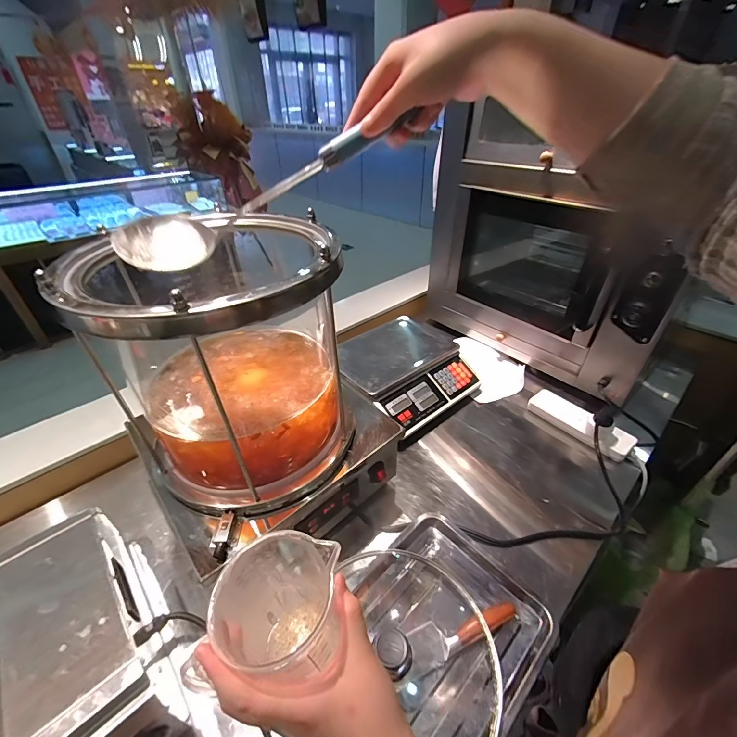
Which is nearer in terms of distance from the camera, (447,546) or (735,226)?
(735,226)

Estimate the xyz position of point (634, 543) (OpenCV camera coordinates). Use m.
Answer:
(0.758, 0.500, 1.005)

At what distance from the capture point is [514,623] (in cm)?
53.2

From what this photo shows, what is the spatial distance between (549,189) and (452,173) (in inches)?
10.68

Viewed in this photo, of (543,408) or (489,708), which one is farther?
(543,408)

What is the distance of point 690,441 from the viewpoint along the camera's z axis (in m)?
1.12

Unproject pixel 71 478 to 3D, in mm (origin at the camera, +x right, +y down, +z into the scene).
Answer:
(-627, 234, 745)

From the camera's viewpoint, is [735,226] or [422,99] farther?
[422,99]

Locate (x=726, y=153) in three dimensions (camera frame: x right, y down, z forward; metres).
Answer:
(0.239, -0.144, 0.235)

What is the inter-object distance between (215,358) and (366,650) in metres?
0.48

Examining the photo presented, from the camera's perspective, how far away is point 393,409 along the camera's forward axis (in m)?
0.82

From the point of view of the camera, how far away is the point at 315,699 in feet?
0.74

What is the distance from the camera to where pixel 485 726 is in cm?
42.8

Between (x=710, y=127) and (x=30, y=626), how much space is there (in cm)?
80.7

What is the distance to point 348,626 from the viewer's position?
256 millimetres

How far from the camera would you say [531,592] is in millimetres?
554

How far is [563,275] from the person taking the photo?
1.32 metres

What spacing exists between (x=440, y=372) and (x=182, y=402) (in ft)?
2.02

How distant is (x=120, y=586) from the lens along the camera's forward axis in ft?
1.53

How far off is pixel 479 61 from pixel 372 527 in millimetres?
687

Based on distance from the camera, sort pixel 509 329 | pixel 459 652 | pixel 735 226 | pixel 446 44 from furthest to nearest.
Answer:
1. pixel 509 329
2. pixel 459 652
3. pixel 446 44
4. pixel 735 226

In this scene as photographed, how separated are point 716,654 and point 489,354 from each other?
94.0 cm

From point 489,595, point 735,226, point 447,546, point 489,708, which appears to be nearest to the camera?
point 735,226
